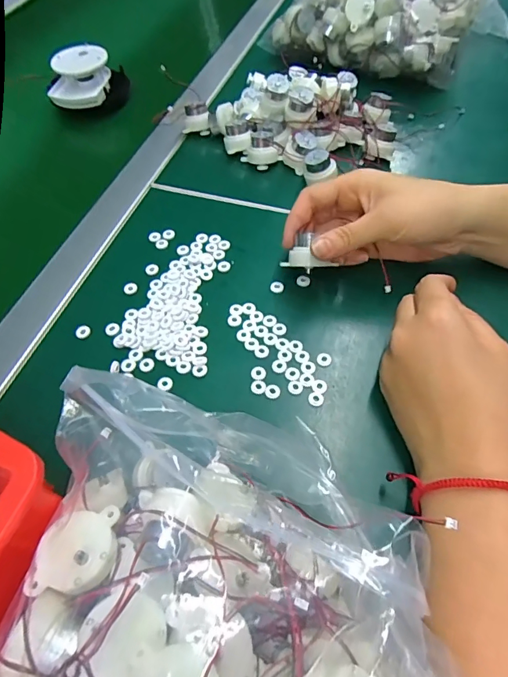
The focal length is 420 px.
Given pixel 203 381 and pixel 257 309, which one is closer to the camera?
pixel 203 381

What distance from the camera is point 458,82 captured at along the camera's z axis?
19.91 inches

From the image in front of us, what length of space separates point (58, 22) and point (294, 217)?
105.2cm

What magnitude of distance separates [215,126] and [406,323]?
0.33 meters

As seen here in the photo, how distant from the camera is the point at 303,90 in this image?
408mm

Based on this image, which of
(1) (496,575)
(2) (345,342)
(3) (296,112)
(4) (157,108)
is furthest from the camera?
(4) (157,108)

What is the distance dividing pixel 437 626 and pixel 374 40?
21.64 inches

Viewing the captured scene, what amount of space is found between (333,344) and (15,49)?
111.6 centimetres

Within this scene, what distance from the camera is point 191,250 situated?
372mm

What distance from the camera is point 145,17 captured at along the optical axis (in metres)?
1.09

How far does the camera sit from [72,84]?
0.50 metres

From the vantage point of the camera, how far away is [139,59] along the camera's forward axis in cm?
114.9

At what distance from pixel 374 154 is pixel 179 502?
381mm

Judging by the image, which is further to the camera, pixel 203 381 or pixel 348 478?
pixel 203 381

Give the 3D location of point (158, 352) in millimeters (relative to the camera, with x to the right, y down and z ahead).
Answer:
(-72, 10, 314)

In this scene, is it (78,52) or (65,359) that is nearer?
(65,359)

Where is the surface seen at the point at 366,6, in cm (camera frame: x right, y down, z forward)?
(12.5, -36.9, 46.7)

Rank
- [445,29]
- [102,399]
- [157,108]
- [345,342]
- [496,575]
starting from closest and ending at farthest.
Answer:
[496,575], [102,399], [345,342], [445,29], [157,108]

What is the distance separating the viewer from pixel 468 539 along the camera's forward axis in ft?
0.64

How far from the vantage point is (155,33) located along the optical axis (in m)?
1.13

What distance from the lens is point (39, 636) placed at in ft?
0.55

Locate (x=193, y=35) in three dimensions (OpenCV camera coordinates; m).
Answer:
(-0.177, -0.886, 1.224)

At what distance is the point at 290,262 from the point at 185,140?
0.782 ft
